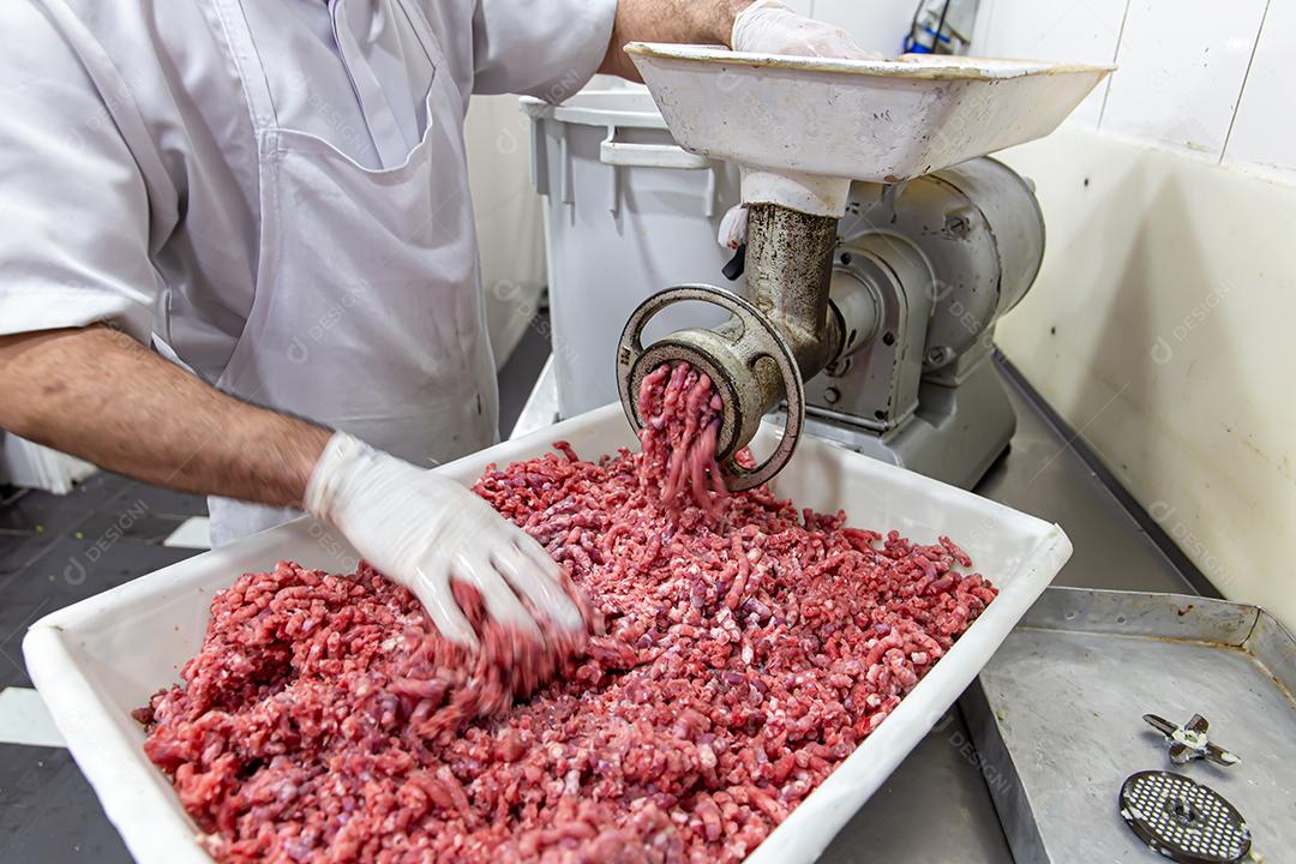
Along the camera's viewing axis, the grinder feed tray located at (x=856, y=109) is 0.95 metres out.
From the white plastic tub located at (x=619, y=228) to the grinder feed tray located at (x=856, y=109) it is 0.81 metres.
